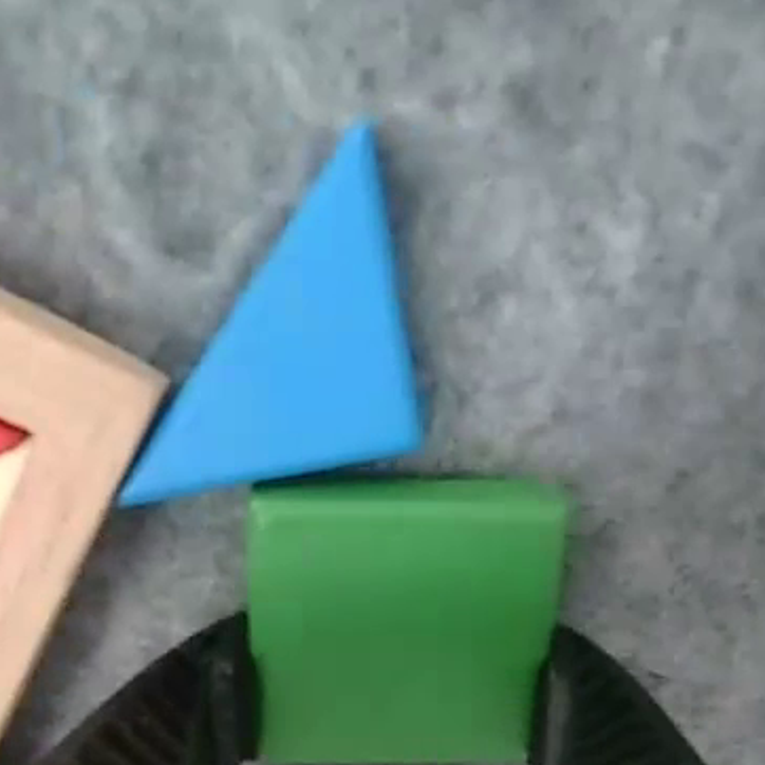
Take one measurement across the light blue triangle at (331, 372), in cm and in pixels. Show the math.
Actual span ≈ 2.4 cm
Opposite edges: (232, 308), (422, 431)
Span in pixels = √((422 − 232)² + (431 − 308)²) = 226 px
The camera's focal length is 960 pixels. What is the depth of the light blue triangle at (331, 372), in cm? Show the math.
Distance = focal length × actual span ÷ span in pixels = 960 × 2.4 ÷ 226 = 10.2 cm
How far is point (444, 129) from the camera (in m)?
0.103
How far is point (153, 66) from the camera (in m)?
0.099
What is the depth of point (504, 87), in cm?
10.3
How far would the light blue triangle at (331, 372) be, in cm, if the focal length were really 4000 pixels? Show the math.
Distance = focal length × actual span ÷ span in pixels = 4000 × 2.4 ÷ 226 = 42.5 cm
